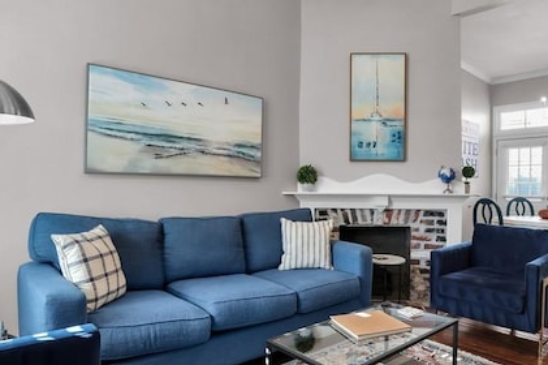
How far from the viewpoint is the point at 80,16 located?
2.75 m

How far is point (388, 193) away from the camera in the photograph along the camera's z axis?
3807 mm

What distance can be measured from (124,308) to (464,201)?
3.01 metres

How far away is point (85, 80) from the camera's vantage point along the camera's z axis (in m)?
2.78

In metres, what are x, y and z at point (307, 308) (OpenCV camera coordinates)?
(0.22, 0.78, 2.55)

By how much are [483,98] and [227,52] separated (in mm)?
4893

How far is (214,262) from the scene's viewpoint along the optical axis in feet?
9.45

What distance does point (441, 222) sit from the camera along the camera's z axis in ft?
12.5

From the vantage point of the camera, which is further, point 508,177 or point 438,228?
point 508,177

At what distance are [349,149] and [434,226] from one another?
1090mm

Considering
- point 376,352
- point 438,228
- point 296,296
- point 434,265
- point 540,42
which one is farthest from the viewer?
point 540,42

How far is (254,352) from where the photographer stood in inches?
93.6

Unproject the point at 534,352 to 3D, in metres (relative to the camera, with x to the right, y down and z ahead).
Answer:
(1.74, 1.14, 2.60)

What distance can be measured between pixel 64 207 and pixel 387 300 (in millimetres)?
2738

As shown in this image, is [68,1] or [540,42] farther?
[540,42]

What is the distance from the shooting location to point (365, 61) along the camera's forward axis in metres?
3.91

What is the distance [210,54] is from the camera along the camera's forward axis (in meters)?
3.37

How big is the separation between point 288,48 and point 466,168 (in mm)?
1979

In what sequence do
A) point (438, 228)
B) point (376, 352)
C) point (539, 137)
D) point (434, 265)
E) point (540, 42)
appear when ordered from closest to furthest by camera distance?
point (376, 352), point (434, 265), point (438, 228), point (540, 42), point (539, 137)

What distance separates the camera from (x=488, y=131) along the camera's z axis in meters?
6.66

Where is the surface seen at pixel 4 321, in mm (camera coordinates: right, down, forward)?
(-1531, 796, 2480)

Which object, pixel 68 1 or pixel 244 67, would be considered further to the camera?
pixel 244 67

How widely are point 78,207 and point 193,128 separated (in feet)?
3.21
